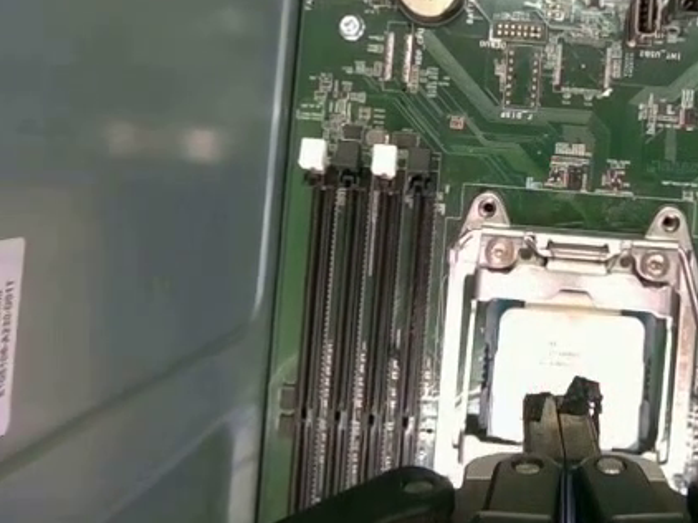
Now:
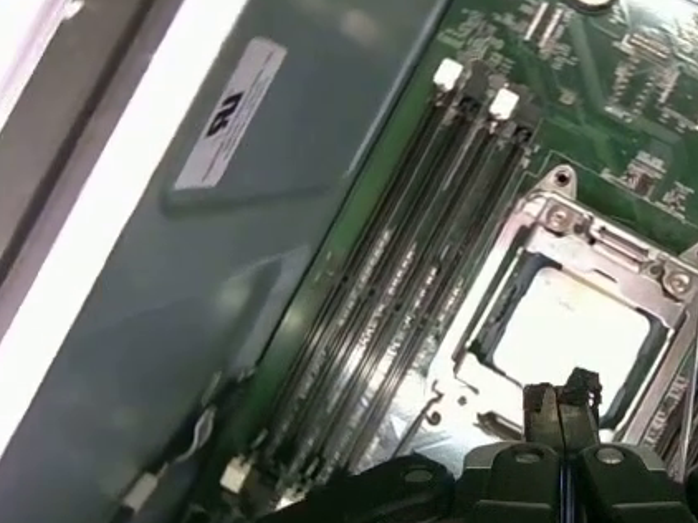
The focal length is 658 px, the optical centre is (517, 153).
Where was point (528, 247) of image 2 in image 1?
[480, 296]
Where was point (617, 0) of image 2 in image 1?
out of view
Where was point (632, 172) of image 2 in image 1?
[557, 170]
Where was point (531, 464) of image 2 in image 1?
on the gripper
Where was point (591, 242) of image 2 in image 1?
[544, 263]
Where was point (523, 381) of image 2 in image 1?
hidden
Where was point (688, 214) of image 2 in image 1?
[636, 188]
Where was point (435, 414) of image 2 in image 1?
hidden
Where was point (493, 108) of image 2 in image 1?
[375, 170]
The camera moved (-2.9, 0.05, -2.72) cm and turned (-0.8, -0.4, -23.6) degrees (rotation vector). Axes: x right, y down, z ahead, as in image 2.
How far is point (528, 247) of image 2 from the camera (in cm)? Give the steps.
Same point in image 1: (480, 296)
Lens distortion: small
Corrected for the turn = (480, 296) rotated by (0.8, 0.4, 23.6) degrees = (432, 261)
Disparity in x = 432 − 528 = -96 px
Pixels from centre = 432 − 517 = -85 px
Depth = (focal length × move right − pixels from centre × move ahead) ÷ disparity = (658 × (-2.9) − (-85) × (-2.72)) ÷ (-96) = (-1908.2 − 231.2) ÷ (-96) = -2139.4 ÷ (-96) = 22.3 cm
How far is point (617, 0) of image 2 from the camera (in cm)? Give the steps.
Same point in image 1: out of view, so can't triangulate
Depth by eye ≈ 23.1 cm
